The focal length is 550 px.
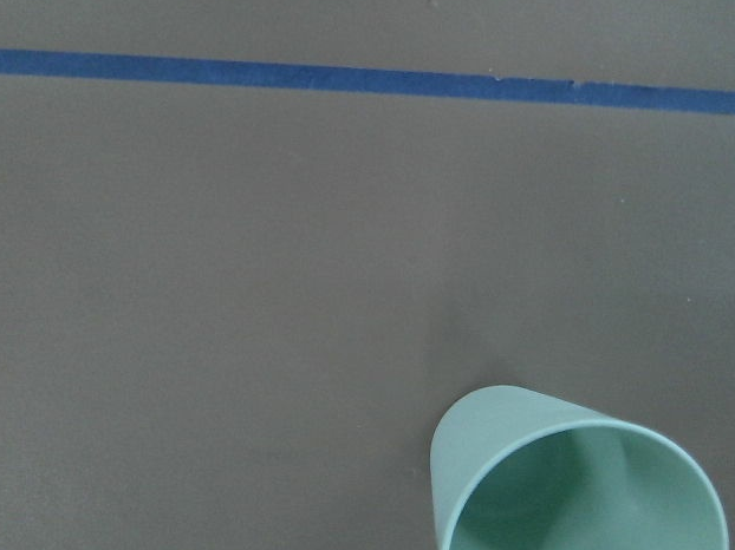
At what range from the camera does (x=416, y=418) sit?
0.215 metres

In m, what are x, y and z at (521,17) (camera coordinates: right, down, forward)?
(0.059, -0.099, 0.212)

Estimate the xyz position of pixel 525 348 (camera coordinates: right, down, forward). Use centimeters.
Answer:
(6.2, 2.9, 21.6)

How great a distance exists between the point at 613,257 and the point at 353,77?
123mm

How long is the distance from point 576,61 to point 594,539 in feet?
0.594

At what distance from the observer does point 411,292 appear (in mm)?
213

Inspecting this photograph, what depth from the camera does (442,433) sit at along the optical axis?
203mm

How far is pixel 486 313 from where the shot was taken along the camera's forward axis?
21.5cm

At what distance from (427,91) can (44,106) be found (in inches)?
5.64

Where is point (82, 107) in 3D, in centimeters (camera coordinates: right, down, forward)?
(-10.6, -6.2, 20.4)

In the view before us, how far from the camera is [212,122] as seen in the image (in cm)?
20.7

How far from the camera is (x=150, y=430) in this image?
0.209 metres

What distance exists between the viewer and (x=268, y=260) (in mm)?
210

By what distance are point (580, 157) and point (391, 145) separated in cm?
7.4

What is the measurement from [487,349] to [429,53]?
0.116 m

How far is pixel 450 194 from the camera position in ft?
0.698

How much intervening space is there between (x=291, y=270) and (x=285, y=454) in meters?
0.072

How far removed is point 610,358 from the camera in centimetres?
21.8
